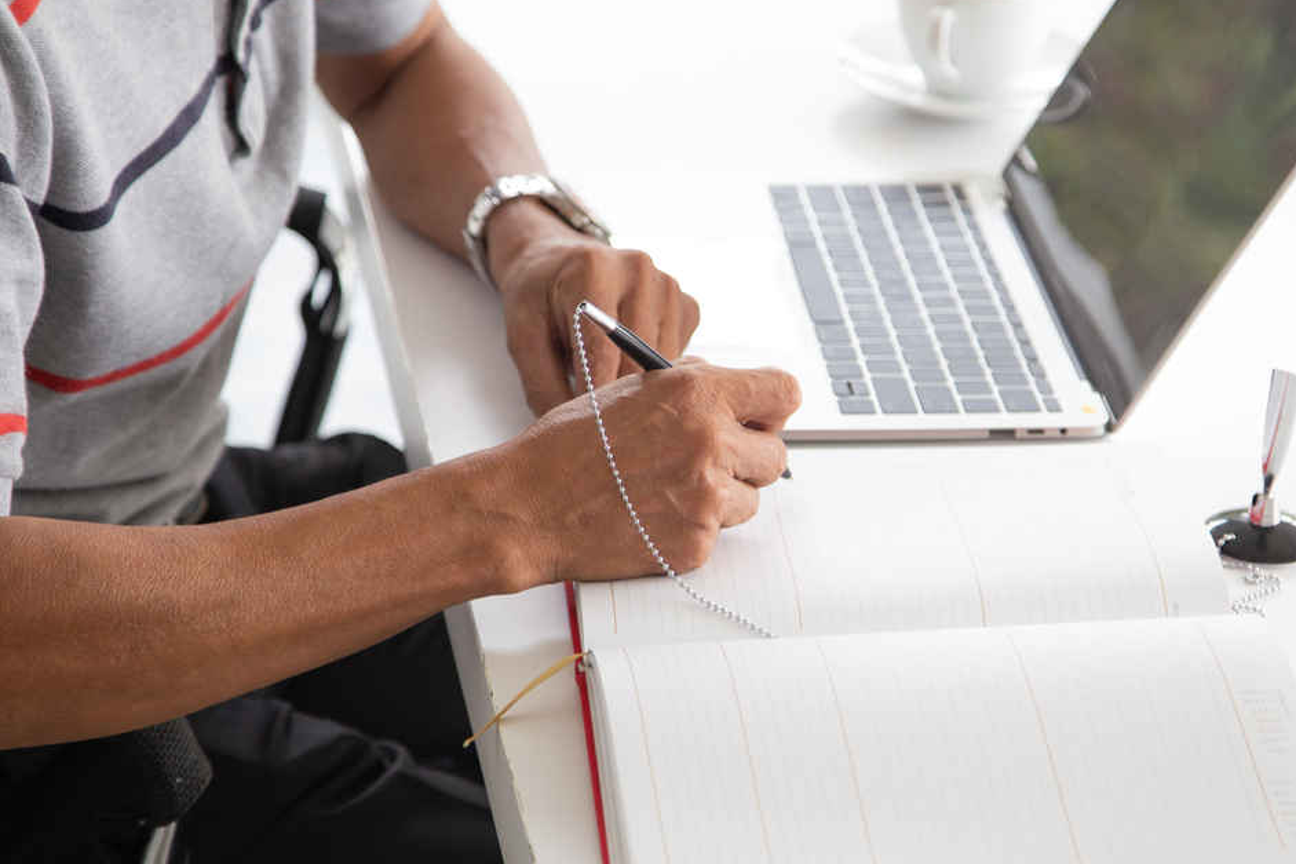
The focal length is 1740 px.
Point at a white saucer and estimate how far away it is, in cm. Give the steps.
Location: (911, 91)
Opposite edges: (839, 65), (1058, 86)
Size in the image = √((1058 − 839)² + (86 − 65)²) = 220 px
True size ≈ 14.2 cm
Distance = focal length × true size ÷ size in the image = 1740 × 14.2 ÷ 220 = 112.3 cm
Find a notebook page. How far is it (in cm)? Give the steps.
Location: (931, 553)
Opposite edges: (579, 589), (1201, 527)
Size in the image = √((1201 − 579)² + (589 − 527)²) = 625 px
True size ≈ 25.6 cm
Distance = focal length × true size ÷ size in the image = 1740 × 25.6 ÷ 625 = 71.3 cm
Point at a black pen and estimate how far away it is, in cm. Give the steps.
Location: (630, 343)
Opposite edges: (579, 302), (788, 473)
Size in the image = √((788 − 579)² + (473 − 302)²) = 270 px
True size ≈ 11.4 cm
Distance = focal length × true size ÷ size in the image = 1740 × 11.4 ÷ 270 = 73.5 cm
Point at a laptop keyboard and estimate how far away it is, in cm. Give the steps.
Location: (909, 302)
Opposite edges: (799, 188), (1012, 409)
Size in the image = √((1012 − 799)² + (409 − 188)²) = 307 px
True size ≈ 15.9 cm
Distance = focal length × true size ÷ size in the image = 1740 × 15.9 ÷ 307 = 90.1 cm
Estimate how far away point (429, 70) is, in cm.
100.3
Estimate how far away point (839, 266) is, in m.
0.925
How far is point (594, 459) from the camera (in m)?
0.714
